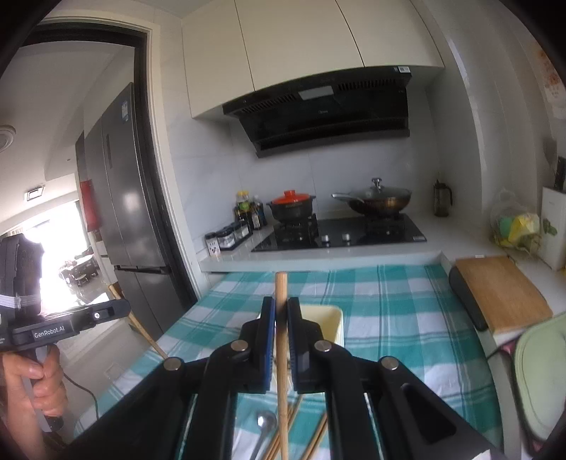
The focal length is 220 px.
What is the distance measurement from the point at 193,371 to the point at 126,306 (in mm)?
165

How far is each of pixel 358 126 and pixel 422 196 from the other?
53.5 centimetres

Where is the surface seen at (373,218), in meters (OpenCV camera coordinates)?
(0.412, -0.116, 0.892)

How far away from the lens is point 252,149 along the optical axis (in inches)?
50.50

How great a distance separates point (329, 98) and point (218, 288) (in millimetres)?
994

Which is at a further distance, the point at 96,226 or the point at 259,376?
the point at 96,226

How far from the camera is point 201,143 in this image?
1.017 m

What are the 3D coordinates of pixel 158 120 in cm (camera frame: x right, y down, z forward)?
(-52.9, -54.3, 72.6)

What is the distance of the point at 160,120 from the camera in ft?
2.415

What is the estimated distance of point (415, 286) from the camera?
0.553m

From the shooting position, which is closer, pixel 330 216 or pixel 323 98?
pixel 323 98

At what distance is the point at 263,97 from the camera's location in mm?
802

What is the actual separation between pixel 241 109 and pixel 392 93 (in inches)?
28.63

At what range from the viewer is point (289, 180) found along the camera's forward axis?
128.2cm

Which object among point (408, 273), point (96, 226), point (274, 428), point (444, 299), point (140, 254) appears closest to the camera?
point (274, 428)

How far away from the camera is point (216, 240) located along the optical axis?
1.009 meters

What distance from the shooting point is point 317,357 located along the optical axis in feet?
0.230

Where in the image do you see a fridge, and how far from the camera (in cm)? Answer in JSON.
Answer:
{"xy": [120, 211], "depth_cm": 103.4}
